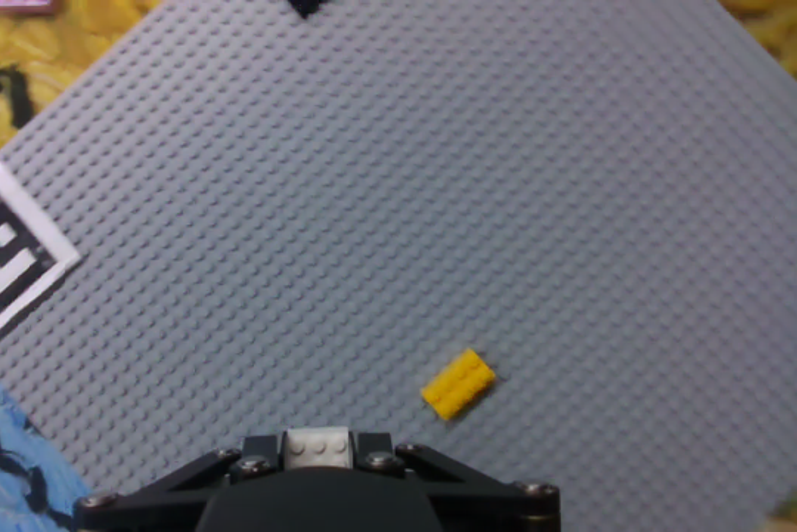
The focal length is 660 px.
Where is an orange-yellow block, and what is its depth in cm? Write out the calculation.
Pixel: (467, 376)
Opposite edges: (434, 407), (483, 362)
Span in the image = √((483 − 434)² + (407 − 362)²) = 67 px
Actual span ≈ 3.1 cm
Depth = focal length × actual span / span in the image = 660 × 3.1 / 67 = 30.5 cm
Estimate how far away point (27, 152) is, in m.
0.31
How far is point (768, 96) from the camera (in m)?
0.32
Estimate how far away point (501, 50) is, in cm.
31.4
